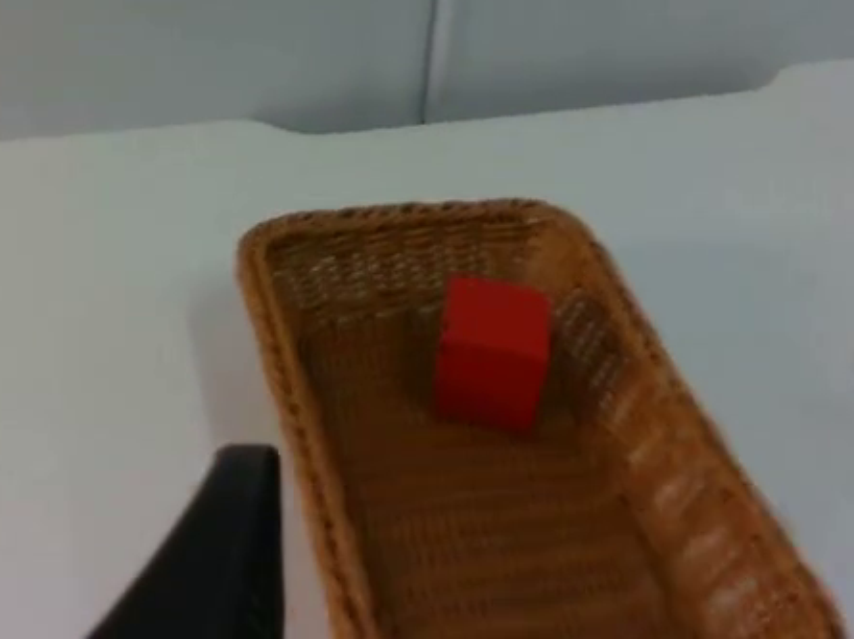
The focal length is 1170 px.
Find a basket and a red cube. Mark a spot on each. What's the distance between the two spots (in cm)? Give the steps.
Basket: pixel (655, 430), depth ≈ 53.7 cm
Red cube: pixel (492, 348), depth ≈ 54.0 cm
Difference across the image ≈ 8.2 cm
Depth difference = 54.0 - 53.7 = 0.3 cm
Distance = sqrt(difference across the image^2 + depth difference^2) = sqrt(8.2^2 + 0.3^2) = 8.2 cm
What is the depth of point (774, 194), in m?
0.764
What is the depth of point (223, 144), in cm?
79.0
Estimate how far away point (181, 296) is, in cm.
66.3
